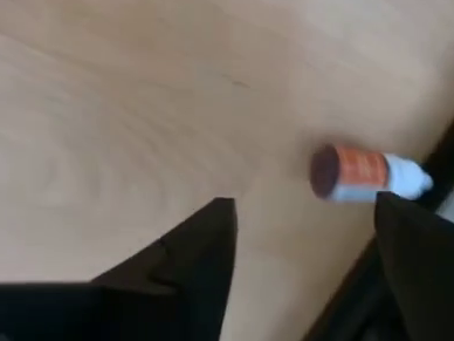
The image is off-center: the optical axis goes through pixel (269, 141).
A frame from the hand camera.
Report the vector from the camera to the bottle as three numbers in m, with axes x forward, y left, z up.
(0.119, -0.026, -0.010)
